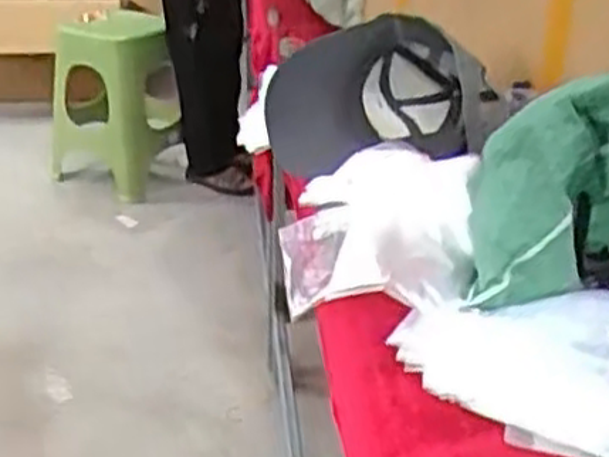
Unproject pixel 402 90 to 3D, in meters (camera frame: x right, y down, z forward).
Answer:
(0.117, -0.165, 1.138)

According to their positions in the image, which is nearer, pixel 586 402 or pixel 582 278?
pixel 586 402

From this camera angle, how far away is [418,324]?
762mm

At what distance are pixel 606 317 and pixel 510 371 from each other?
0.111 metres

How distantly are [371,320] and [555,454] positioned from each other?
0.200m

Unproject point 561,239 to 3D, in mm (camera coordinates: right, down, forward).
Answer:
(208, 9, 773)

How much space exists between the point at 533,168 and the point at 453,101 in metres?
0.349

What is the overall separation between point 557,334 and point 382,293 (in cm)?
14.0

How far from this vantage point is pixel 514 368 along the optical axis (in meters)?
0.708

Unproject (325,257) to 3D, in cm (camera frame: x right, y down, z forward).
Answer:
(1.9, 2.6, 84.0)

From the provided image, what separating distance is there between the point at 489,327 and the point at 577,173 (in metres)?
0.150

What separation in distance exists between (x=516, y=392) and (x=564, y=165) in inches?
8.06

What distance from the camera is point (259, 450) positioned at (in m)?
1.587

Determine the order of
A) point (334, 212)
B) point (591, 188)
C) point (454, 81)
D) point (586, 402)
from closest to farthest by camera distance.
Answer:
point (586, 402), point (591, 188), point (334, 212), point (454, 81)

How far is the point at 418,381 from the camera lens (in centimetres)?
69.3

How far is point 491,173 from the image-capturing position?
84.1cm

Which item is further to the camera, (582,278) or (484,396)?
(582,278)

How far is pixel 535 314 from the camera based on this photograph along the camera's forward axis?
2.556 feet

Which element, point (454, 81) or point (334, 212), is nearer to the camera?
point (334, 212)

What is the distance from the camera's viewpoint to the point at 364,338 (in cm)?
78.5

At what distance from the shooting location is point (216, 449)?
5.277ft

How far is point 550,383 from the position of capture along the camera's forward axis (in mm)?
680

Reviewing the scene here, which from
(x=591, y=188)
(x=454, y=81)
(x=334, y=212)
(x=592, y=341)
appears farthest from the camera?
(x=454, y=81)
